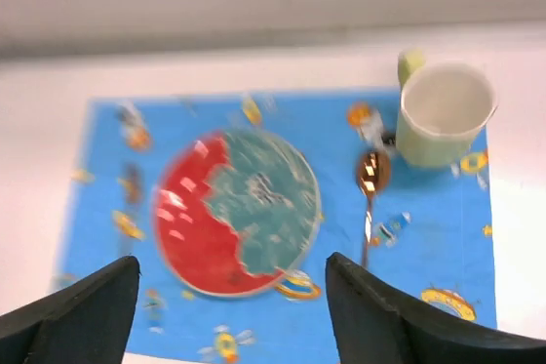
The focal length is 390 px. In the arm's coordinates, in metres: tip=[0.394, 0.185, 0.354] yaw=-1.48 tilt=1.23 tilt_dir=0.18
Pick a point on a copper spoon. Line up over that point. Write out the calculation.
Copper spoon: pixel (373, 164)
Going straight down, the gripper lands at: (311, 321)
Error right in the picture ≈ 0.090 m
Error up in the picture ≈ 0.183 m
Picture right, in the arm's axes = (cos(yaw), sin(yaw)) = (cos(-1.48), sin(-1.48)) = (0.091, -0.996)
Picture up, in the arm's axes = (-sin(yaw), cos(yaw)) = (0.996, 0.091)
Move = error right * picture right + error up * picture up = 0.090 * (0.091, -0.996) + 0.183 * (0.996, 0.091) = (0.190, -0.073) m
Target = tip + move = (0.394, 0.185) + (0.190, -0.073) = (0.584, 0.112) m
Distance to move = sqrt(0.190^2 + (-0.073)^2) = 0.204 m
Lined up already (within 0.02 m)? 0.204 >= 0.02, so no
